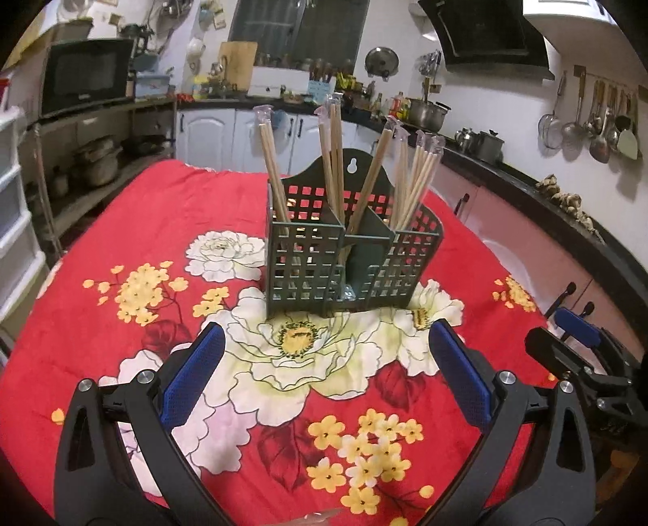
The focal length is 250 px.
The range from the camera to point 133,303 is 21 centimeters.
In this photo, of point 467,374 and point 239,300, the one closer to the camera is point 467,374.
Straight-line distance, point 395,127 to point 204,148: 160 centimeters.
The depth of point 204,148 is 143 centimeters.
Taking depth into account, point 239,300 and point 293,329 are 7 centimeters apart.
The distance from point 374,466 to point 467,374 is 13 centimeters.
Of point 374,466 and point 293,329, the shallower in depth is point 374,466.
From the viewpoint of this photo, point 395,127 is 23 centimeters away.
